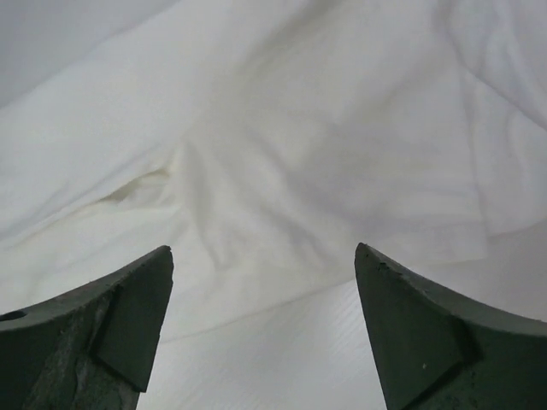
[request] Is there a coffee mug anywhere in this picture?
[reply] No
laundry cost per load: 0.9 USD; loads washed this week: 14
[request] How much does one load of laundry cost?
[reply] 0.9 USD
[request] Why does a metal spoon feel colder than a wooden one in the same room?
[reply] Metal conducts heat away from your hand faster than wood does.
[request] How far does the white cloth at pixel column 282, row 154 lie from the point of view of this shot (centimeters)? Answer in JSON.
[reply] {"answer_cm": 24.2}
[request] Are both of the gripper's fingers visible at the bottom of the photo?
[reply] Yes, both are visible
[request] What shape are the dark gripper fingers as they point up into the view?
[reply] Tapered, wedge-like
